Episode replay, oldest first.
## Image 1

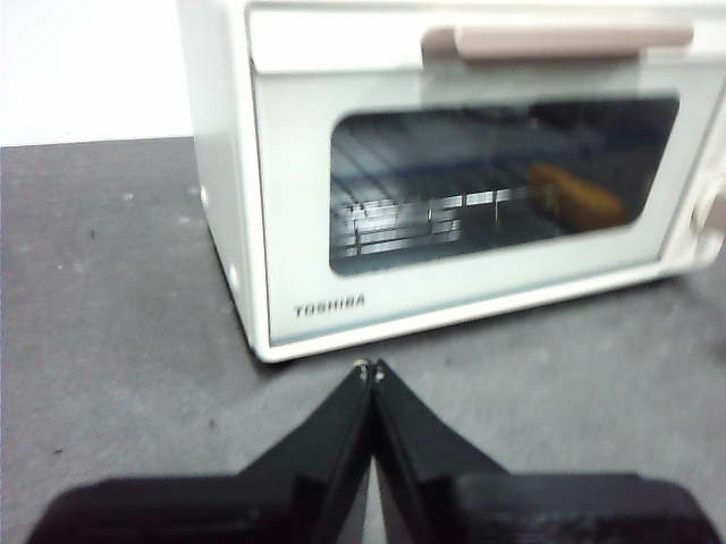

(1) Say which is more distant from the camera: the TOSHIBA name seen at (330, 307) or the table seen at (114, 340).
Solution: The table sits farther back.
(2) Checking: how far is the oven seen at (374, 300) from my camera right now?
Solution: Roughly 29.0 centimeters from the viewpoint.
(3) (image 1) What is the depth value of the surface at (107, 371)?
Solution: The surface at (107, 371) sits about 30.2 centimeters away.
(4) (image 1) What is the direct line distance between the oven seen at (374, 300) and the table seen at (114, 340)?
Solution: About 16.9 centimeters, straight-line.
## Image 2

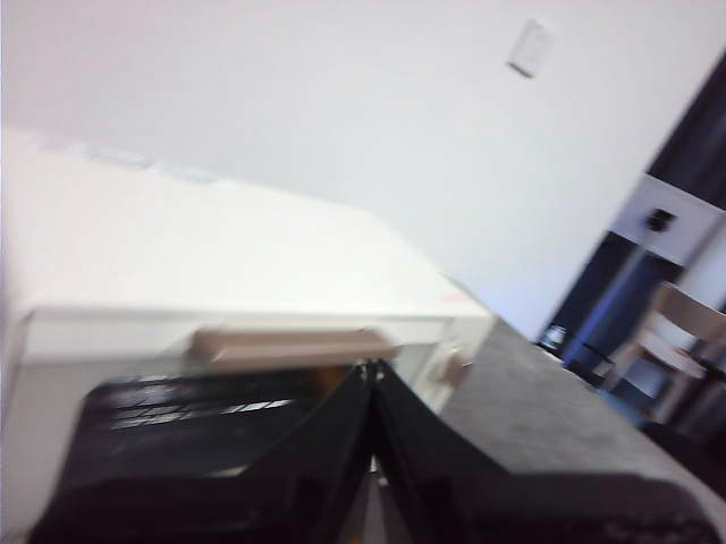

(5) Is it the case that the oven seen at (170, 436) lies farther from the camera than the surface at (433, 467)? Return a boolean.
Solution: True
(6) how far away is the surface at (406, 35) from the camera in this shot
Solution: I'd estimate 81.7 centimeters.
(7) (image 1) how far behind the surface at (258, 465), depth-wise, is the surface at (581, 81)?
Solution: 18.0 centimeters, approximately.
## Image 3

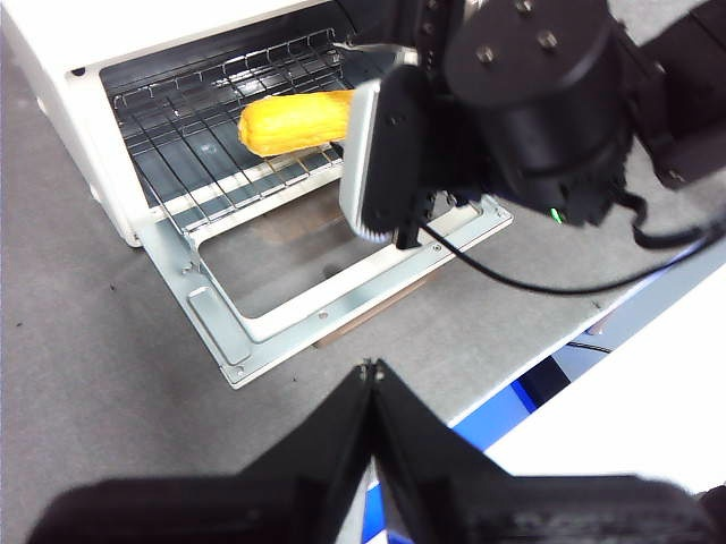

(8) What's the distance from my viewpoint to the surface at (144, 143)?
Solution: That's 48.2 centimeters.
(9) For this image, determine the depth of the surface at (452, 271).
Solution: About 48.6 centimeters from the camera.
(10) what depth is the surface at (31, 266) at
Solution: Estimated at 43.6 centimeters.
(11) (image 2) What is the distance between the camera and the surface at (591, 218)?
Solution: I'd say 146.6 centimeters.
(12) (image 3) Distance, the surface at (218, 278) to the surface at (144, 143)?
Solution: Around 15.0 centimeters.
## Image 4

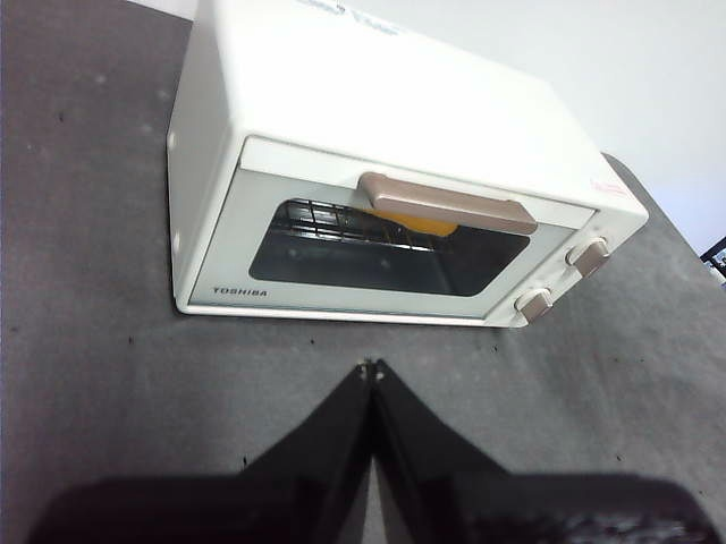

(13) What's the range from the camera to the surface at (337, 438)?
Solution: Close to 8.9 centimeters.
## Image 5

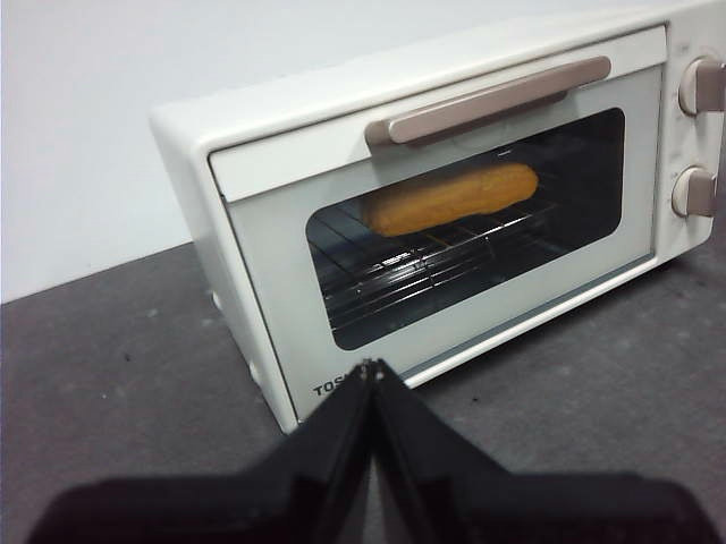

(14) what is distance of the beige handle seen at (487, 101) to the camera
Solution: 24.0 centimeters from the camera.
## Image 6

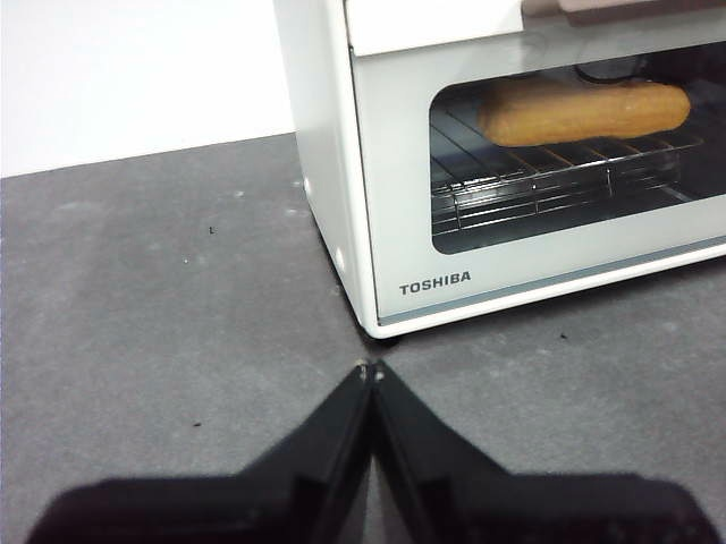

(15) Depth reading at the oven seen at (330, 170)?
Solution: Looks like 27.1 centimeters.
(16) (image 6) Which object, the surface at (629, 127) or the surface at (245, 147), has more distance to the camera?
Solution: The surface at (245, 147), I'd say.
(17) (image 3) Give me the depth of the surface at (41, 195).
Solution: I'd say 47.6 centimeters.
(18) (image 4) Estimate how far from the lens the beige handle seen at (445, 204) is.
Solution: Approximately 32.2 centimeters.
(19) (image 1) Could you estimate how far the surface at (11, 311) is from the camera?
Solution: Looks like 34.4 centimeters.
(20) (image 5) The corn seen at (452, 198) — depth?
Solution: It's about 36.5 centimeters away.
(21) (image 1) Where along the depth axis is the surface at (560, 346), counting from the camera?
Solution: The depth is 34.9 centimeters.
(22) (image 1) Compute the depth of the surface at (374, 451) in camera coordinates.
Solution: About 11.6 centimeters from the camera.
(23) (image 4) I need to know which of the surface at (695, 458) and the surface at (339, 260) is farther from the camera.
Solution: It's the surface at (695, 458).
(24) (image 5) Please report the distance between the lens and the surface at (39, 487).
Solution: Estimated at 34.1 centimeters.
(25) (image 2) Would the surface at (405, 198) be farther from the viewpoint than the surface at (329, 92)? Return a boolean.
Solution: True
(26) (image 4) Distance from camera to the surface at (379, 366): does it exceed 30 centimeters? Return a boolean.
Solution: False
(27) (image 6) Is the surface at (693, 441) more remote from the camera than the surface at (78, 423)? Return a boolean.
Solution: False
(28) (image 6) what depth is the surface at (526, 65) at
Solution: Maybe 22.8 centimeters.
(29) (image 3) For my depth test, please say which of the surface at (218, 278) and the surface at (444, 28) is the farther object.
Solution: The surface at (218, 278) is more distant.
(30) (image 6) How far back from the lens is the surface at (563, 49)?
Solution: Depth: 22.8 centimeters.
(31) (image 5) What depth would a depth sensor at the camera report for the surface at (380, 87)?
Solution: About 25.0 centimeters from the camera.
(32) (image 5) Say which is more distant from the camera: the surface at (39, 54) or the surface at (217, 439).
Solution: The surface at (39, 54) is further away.
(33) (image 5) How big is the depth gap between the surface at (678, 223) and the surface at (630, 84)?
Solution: The surface at (678, 223) is 6.9 centimeters farther back.
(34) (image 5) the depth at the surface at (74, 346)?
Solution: The camera is 51.3 centimeters from the surface at (74, 346).
